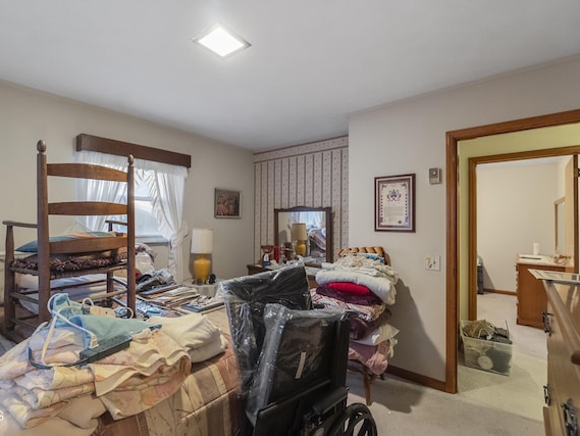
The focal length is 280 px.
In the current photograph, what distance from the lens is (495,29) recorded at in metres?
1.66

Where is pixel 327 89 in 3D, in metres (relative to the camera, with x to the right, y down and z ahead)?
(0.31, -1.08, 2.37)

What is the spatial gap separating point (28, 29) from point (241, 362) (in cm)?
219

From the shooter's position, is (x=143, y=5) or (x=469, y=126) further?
(x=469, y=126)

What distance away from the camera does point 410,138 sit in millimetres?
2555

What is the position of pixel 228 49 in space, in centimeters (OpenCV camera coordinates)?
(-40, -109, 178)

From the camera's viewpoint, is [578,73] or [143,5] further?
[578,73]

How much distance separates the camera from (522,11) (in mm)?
1520

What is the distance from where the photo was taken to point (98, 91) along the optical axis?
91.5 inches

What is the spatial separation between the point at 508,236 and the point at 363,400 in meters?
5.10

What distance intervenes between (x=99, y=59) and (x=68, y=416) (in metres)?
2.10

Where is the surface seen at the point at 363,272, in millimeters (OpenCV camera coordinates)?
(583, 435, 2288)

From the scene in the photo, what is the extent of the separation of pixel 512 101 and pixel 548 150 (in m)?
1.42

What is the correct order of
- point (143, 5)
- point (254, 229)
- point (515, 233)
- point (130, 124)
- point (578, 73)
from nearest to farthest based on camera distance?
point (143, 5) < point (578, 73) < point (130, 124) < point (254, 229) < point (515, 233)

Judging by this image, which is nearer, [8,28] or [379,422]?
[8,28]

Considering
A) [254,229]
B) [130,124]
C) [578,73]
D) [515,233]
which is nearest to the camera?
[578,73]

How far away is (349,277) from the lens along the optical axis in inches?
88.6

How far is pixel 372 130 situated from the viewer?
2762 mm

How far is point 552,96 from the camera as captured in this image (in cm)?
202

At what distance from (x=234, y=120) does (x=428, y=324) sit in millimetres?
2756

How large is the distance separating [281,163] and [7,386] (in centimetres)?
368

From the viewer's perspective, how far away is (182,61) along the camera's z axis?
6.28 ft

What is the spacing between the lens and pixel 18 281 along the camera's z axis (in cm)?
193
